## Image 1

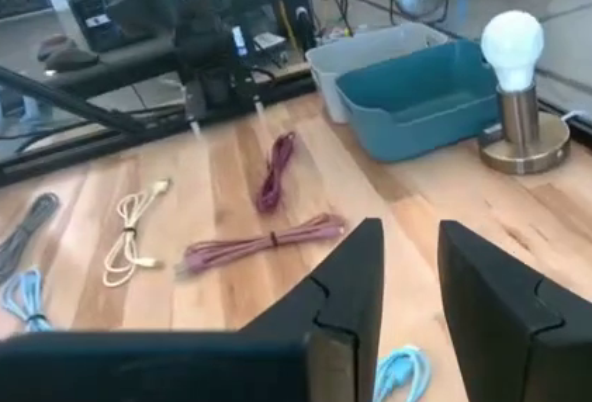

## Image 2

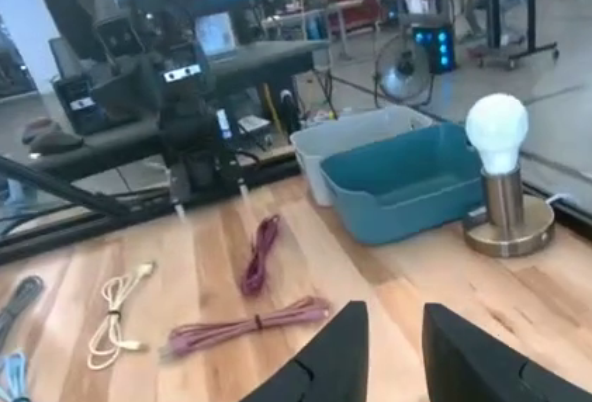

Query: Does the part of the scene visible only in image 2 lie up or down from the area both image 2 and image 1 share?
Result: up
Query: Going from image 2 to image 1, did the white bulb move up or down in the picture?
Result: up
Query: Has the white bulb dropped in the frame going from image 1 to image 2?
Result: yes
